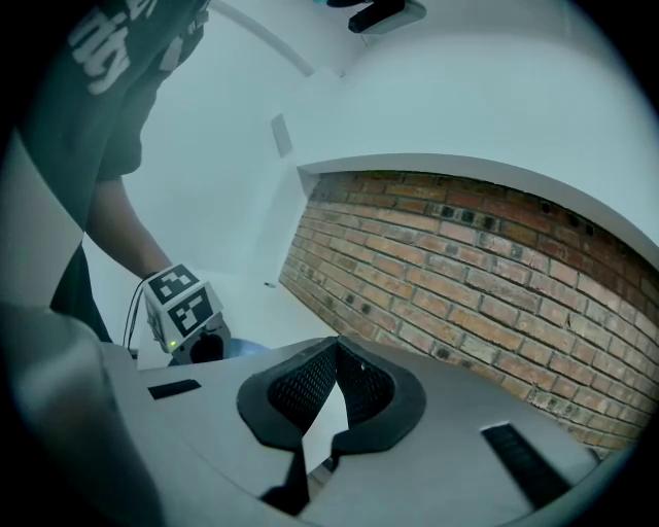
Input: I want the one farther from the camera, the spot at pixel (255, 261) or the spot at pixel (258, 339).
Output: The spot at pixel (255, 261)
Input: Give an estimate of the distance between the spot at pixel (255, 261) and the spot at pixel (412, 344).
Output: 0.772 m
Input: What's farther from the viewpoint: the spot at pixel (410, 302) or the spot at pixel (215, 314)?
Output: The spot at pixel (410, 302)
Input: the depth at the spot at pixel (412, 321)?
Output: 0.432 m
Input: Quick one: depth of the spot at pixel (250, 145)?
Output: 0.583 m
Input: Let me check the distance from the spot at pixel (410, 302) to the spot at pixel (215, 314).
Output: 0.483 m
